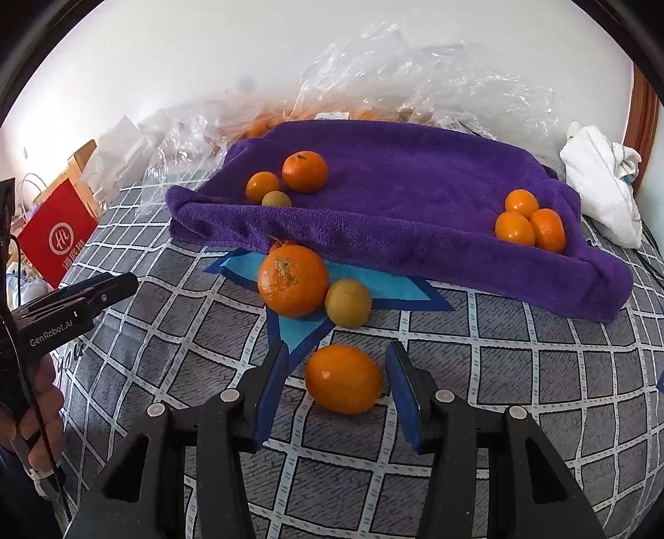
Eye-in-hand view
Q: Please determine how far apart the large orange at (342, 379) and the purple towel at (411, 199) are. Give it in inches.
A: That's roughly 6.7 inches.
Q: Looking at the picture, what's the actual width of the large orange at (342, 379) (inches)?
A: Approximately 1.4 inches.
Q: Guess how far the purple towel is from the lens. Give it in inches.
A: Approximately 8.3 inches.
